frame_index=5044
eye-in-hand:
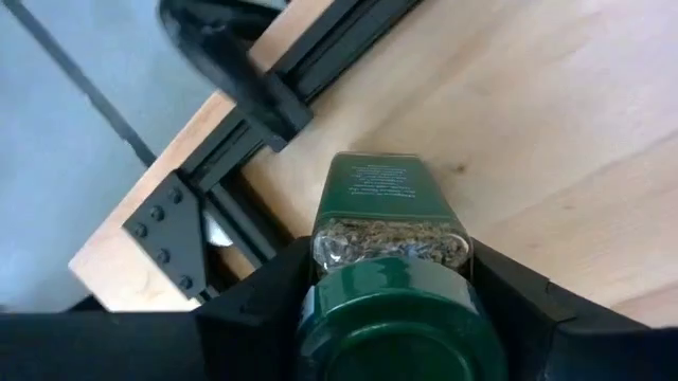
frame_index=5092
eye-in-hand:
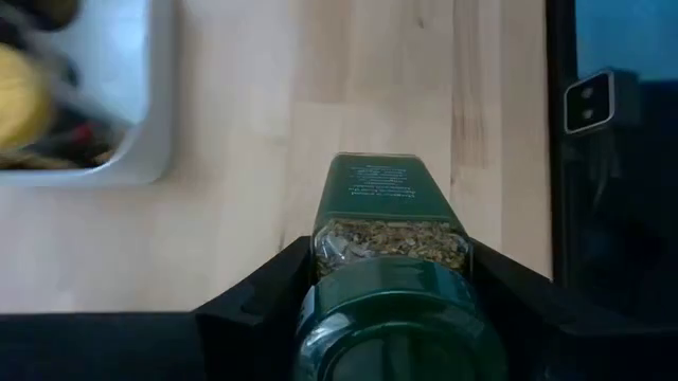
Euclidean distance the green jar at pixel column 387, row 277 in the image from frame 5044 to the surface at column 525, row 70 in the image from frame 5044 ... 11.2 centimeters
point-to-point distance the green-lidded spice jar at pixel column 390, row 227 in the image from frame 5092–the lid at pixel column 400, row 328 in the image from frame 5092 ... 2.8 centimeters
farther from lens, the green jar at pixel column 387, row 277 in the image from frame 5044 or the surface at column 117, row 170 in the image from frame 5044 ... the surface at column 117, row 170 in the image from frame 5044
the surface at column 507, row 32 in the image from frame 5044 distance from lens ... 13.0 centimeters
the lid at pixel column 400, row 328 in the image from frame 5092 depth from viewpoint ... 6.5 centimeters
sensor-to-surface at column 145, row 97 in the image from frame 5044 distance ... 125.0 centimeters
